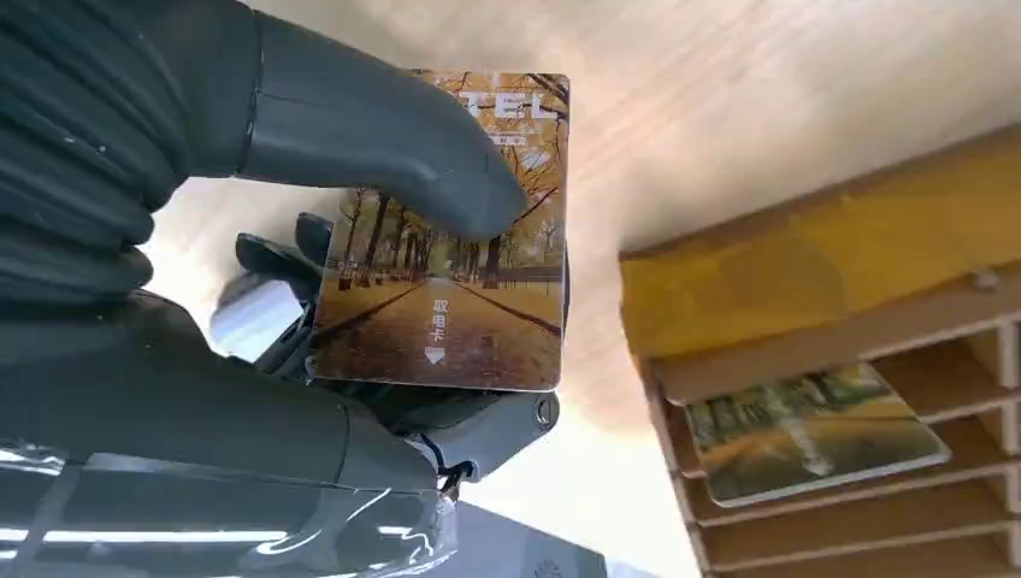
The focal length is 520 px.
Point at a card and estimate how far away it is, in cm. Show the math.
Location: (816, 430)
Edges: (700, 455), (910, 410)
Span in pixels = √((910 − 700)² + (455 − 410)²) = 215 px
Physical span ≈ 5.8 cm
Depth = focal length × physical span / span in pixels = 520 × 5.8 / 215 = 14.0 cm
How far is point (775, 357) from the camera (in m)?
0.168
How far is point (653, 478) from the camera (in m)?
0.381
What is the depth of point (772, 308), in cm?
18.2
